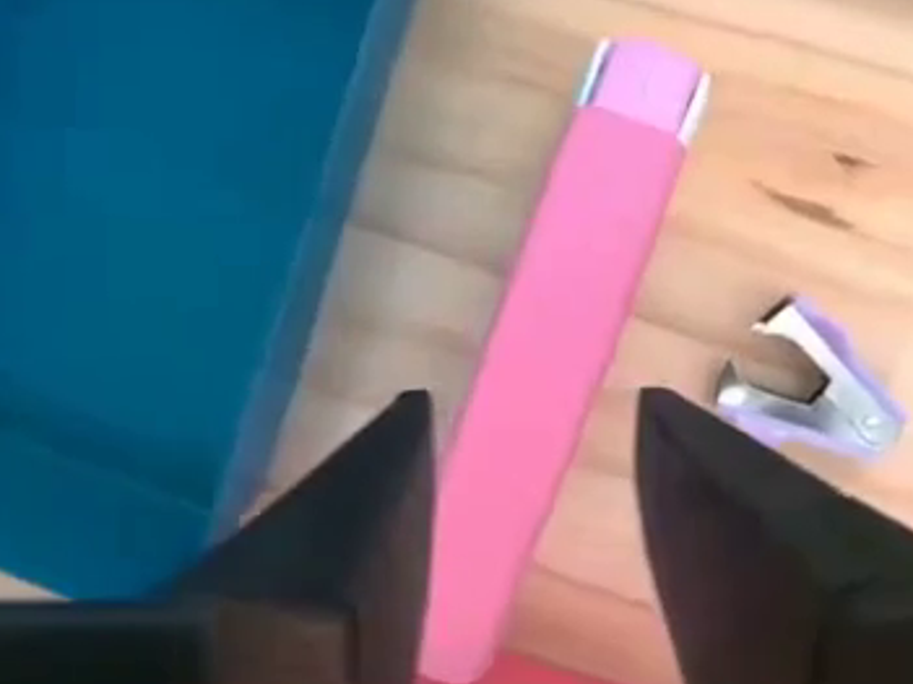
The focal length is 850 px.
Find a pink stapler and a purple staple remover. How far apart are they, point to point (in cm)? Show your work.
Pink stapler: at (591, 232), depth: about 23.3 cm
Purple staple remover: at (851, 417), depth: about 25.5 cm
Offset in the image plane: about 9.9 cm
Depth offset = 25.5 - 23.3 = 2.2 cm
Straight-line distance = sqrt(offset in the image plane^2 + depth offset^2) = sqrt(9.9^2 + 2.2^2) = 10.1 cm
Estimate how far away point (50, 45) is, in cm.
29.2
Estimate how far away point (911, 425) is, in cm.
26.5
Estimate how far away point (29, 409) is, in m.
0.292
